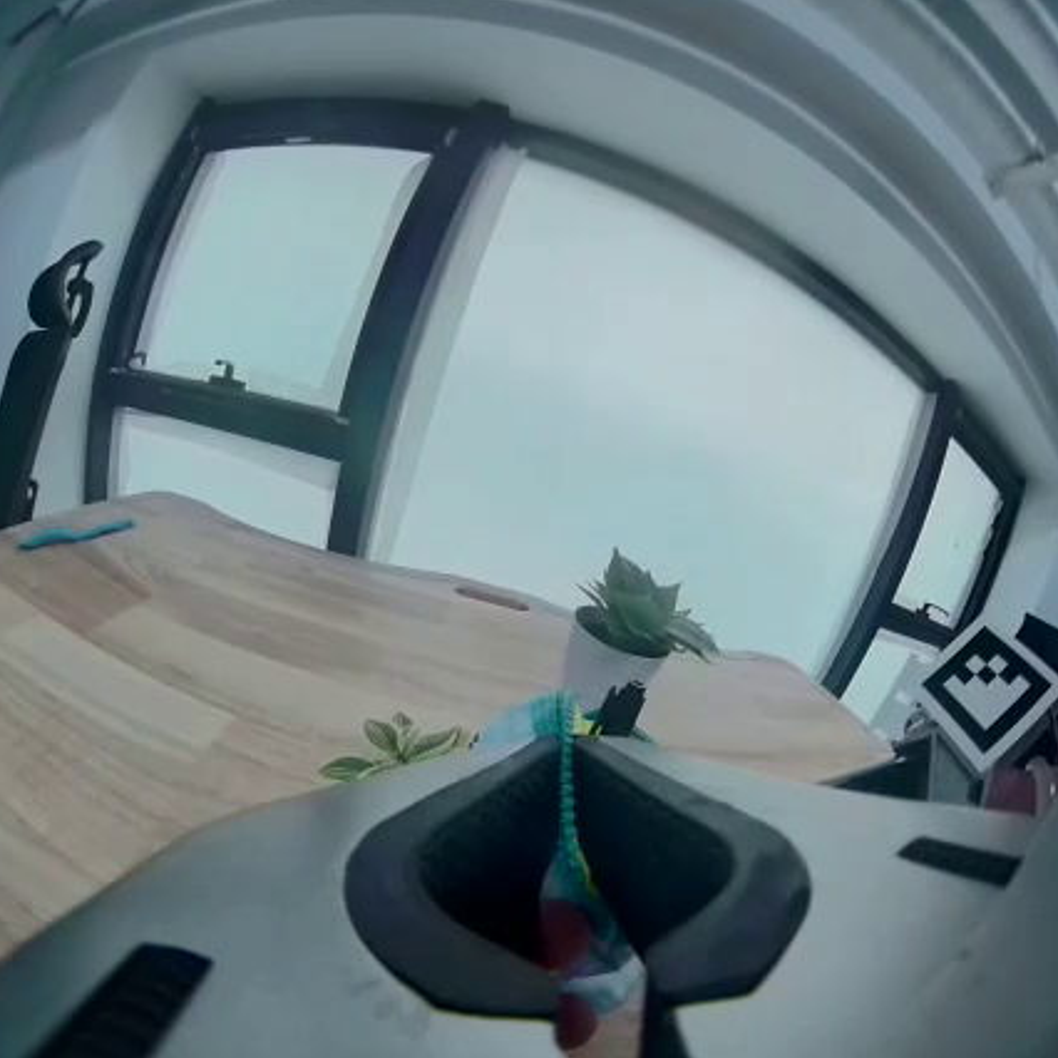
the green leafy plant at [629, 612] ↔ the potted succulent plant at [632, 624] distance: 0.5 inches.
